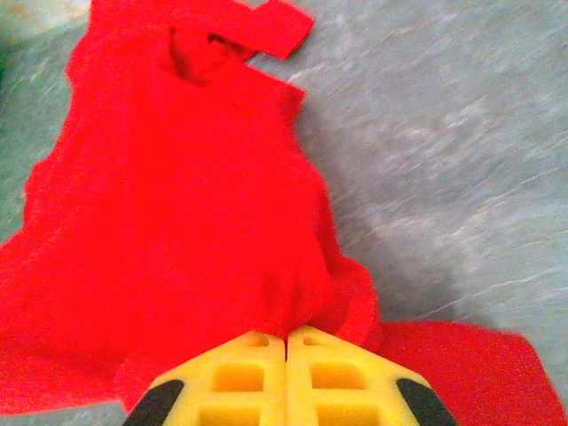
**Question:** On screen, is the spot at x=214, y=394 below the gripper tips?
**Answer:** Yes.

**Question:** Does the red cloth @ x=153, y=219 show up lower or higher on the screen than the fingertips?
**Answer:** In the image, the red cloth @ x=153, y=219 appears higher than the fingertips.

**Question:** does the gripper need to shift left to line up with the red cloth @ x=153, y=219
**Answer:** yes

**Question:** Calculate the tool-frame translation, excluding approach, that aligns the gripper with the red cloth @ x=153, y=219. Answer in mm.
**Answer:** The sideways and vertical offset from the gripper's axis to the red cloth @ x=153, y=219 is 84 mm to the left and 26 mm down.

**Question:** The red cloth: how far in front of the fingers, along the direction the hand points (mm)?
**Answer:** The red cloth lies ahead of the gripper tips, along the gripper axis, by 121 mm.

